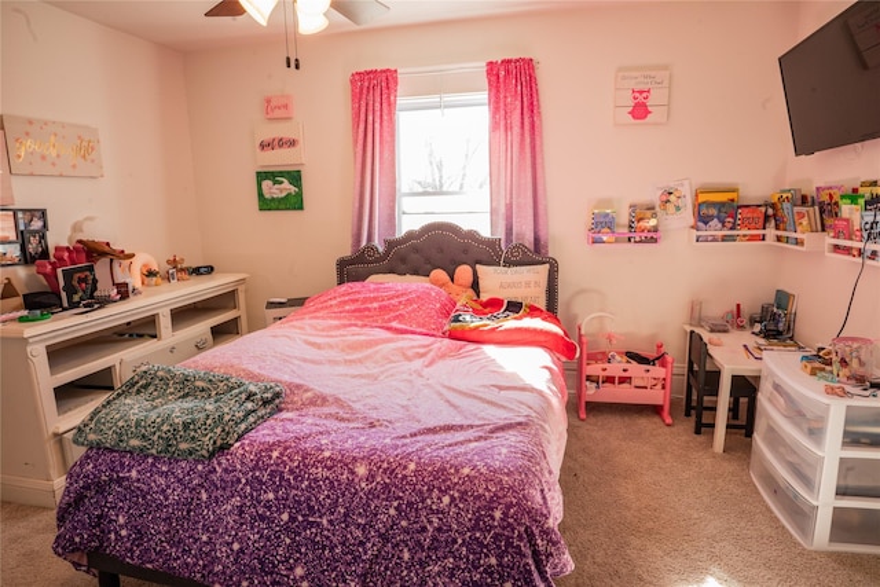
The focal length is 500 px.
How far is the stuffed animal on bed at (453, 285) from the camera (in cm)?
343.0
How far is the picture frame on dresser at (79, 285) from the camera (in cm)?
271.9
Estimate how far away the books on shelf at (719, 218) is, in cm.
317.6
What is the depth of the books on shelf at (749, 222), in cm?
313.1
